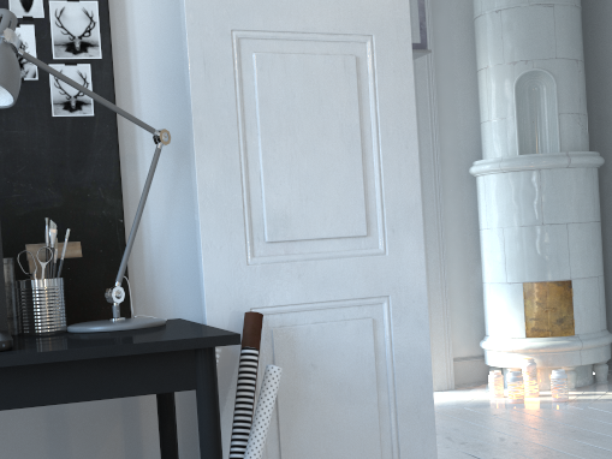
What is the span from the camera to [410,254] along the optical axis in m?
2.97

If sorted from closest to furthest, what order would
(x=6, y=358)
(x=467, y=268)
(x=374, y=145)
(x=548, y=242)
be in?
(x=6, y=358) < (x=374, y=145) < (x=548, y=242) < (x=467, y=268)

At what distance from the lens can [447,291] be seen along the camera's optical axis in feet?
20.8

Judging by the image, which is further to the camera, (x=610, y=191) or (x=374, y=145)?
(x=610, y=191)

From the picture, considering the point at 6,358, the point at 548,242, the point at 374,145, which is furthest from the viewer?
the point at 548,242

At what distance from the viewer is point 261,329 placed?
2.69 meters

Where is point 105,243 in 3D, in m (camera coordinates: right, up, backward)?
(-0.51, -0.04, -2.75)

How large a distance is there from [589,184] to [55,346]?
4486 millimetres

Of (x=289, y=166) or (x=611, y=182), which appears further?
(x=611, y=182)

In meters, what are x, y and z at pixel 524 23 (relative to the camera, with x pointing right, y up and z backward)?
(1.23, 1.16, -6.01)

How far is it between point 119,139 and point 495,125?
12.0 feet

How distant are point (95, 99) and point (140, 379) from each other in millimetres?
745

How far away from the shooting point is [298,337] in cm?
281

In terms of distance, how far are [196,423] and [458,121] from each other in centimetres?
397

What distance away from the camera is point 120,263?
2759mm

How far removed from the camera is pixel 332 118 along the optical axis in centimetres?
288

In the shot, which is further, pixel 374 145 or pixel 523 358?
pixel 523 358

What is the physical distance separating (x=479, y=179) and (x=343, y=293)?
350 centimetres

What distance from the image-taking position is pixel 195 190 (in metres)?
2.72

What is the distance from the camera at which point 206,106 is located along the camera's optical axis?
2725 mm

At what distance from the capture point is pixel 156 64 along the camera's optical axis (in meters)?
2.86

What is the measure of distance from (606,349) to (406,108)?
3.54 metres

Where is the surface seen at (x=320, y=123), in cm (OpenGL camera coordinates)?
(4, 28, -287)
